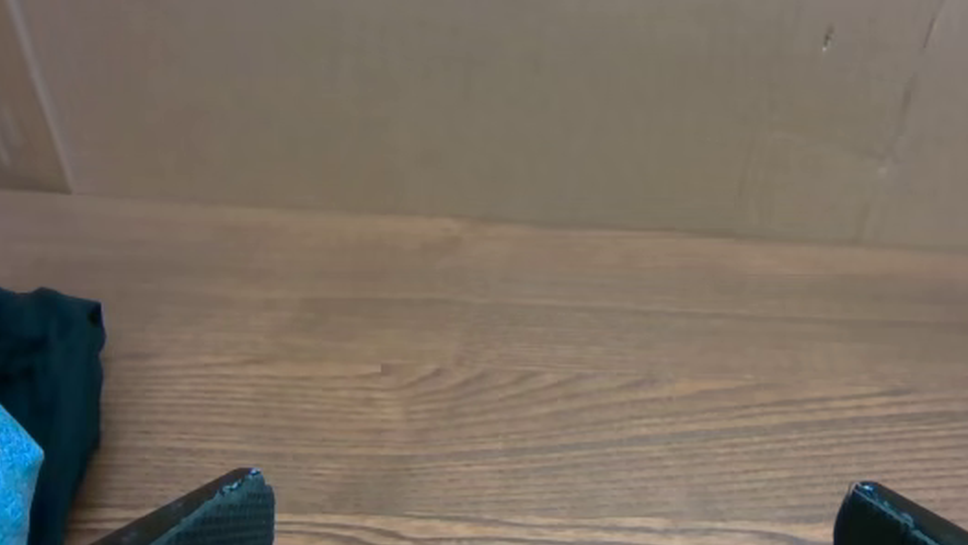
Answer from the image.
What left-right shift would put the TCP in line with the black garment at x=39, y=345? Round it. 26 cm left
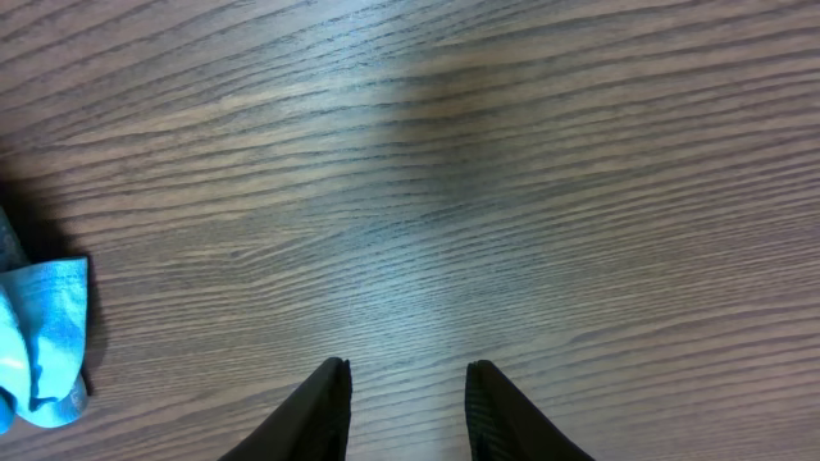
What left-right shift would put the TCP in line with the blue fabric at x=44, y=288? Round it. 19 cm left
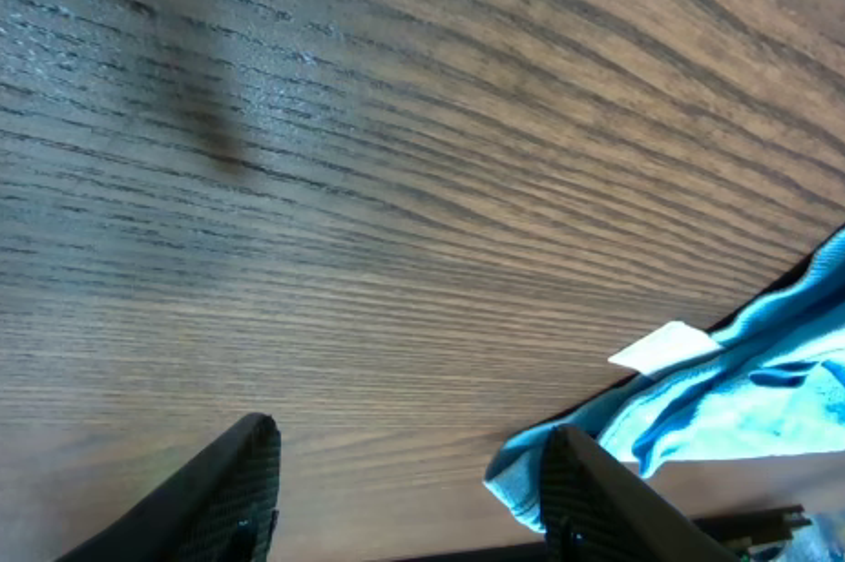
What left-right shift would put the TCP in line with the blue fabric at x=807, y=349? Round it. 12 cm right
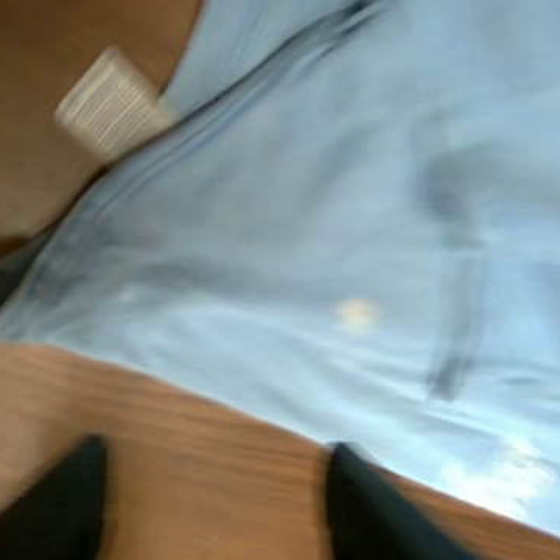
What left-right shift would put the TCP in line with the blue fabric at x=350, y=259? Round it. 5 cm right
